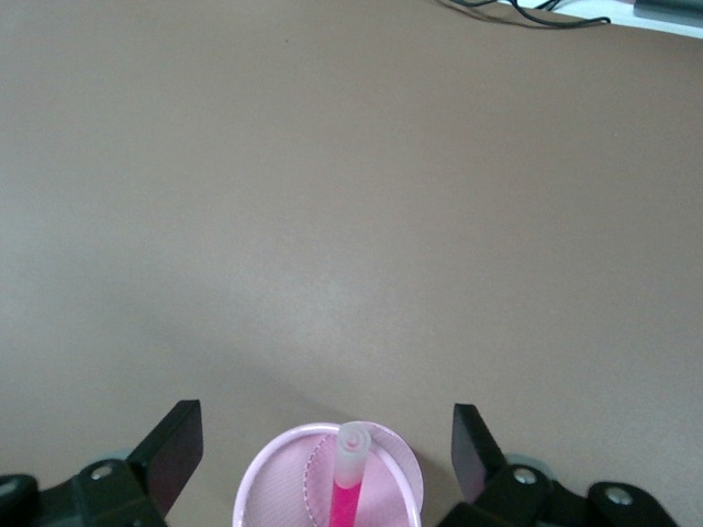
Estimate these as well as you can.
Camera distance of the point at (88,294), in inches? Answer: 14.7in.
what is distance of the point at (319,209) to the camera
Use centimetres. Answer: 34.8cm.
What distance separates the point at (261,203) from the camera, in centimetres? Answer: 36.1cm.
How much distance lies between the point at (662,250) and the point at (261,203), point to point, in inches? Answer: 11.8in.
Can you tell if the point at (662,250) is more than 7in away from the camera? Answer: Yes.
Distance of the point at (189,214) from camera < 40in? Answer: Yes.
